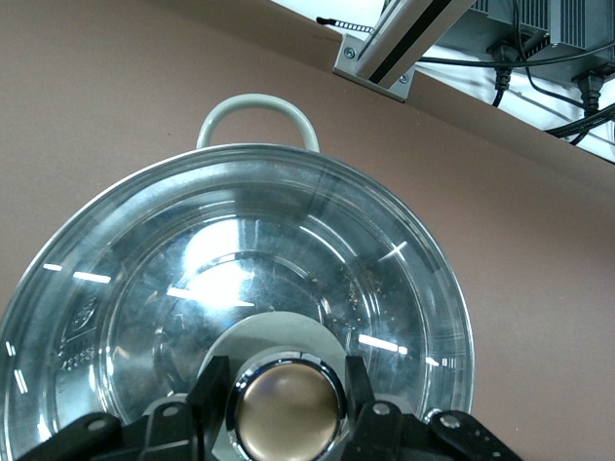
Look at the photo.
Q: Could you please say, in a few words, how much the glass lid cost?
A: Can't tell from the photo.
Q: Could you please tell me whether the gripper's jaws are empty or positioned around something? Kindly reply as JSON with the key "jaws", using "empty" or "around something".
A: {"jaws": "around something"}
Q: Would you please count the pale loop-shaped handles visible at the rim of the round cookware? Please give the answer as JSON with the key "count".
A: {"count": 1}
Q: Let me know the depth of the pot at (423, 287). [inches] Format: JSON
A: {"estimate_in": 8.3}
Q: The copper-coloured knob at (286, 420) nearer to the lens than the spot at (109, 24)? Format: JSON
A: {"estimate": true}
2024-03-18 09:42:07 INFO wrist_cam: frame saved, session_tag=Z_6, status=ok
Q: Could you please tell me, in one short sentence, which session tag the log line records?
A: The session tag recorded is Z_6.
Q: What's the distance to the spot at (542, 70) from the camera position in inches? Format: JSON
A: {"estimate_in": 16.5}
